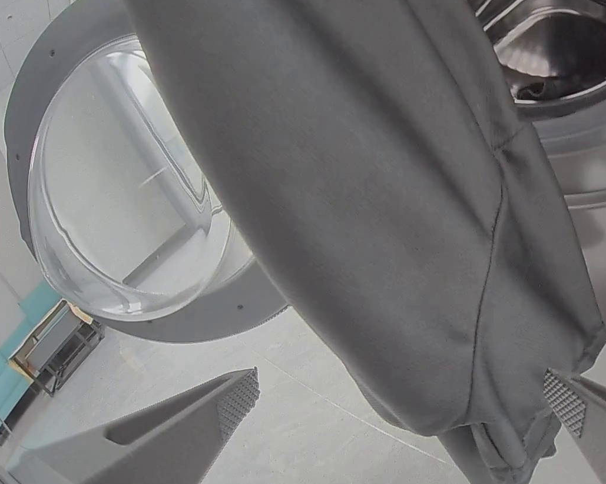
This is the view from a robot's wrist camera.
Looking at this photo, what's the depth of the spot at [563, 441]?
A: 23.3 centimetres
B: 14.5 centimetres
C: 37.6 centimetres
A
Distance of the spot at [581, 162] relative to the spot at [279, 420]?
A: 128.2 centimetres
B: 65.4 centimetres
B
For this image, determine the depth of the spot at [543, 116].
A: 12.9 centimetres
B: 36.0 centimetres
C: 21.6 centimetres
D: 7.8 centimetres
C
How far back from the lens is the spot at [201, 304]?
A: 136.9 centimetres
B: 257.3 centimetres
C: 38.7 centimetres
D: 72.8 centimetres
C
Under 90 centimetres from the camera, the spot at [279, 420]?
A: Yes
B: No
A
